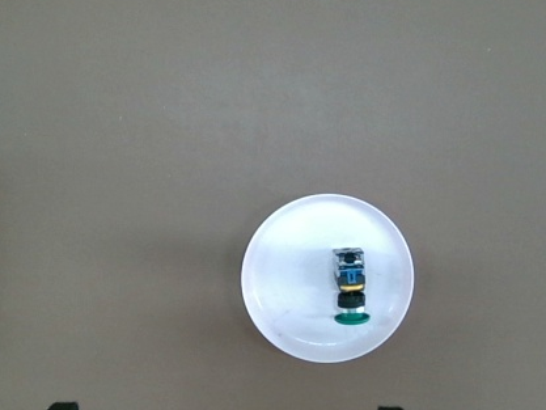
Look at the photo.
Input: What's the z-distance of the surface at (149, 127) from the camera?
Output: Approx. 55.2 centimetres.
Input: How far is the surface at (60, 195) from where the picture was taken?
Output: Approx. 55.8 centimetres.
Input: Give me the range from the camera to the surface at (297, 349).
Output: Approx. 54.4 centimetres.
